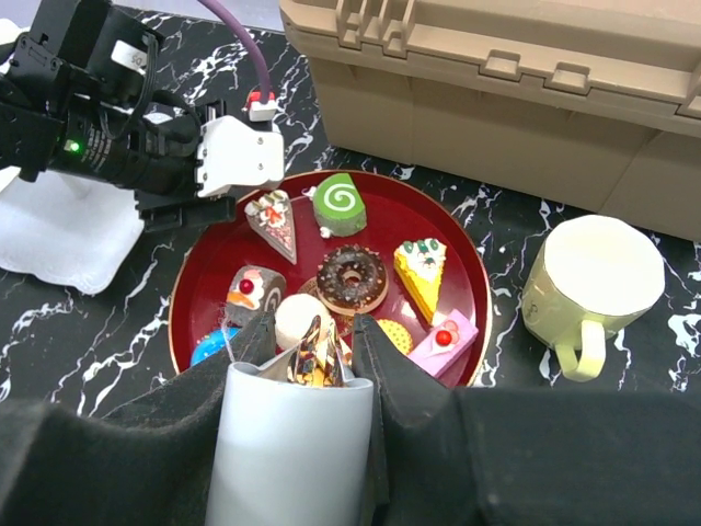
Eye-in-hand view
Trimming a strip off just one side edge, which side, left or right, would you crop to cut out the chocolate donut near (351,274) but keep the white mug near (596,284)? left
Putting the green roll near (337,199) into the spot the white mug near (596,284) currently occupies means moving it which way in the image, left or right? right
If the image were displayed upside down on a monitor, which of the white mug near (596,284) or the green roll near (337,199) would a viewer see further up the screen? the white mug
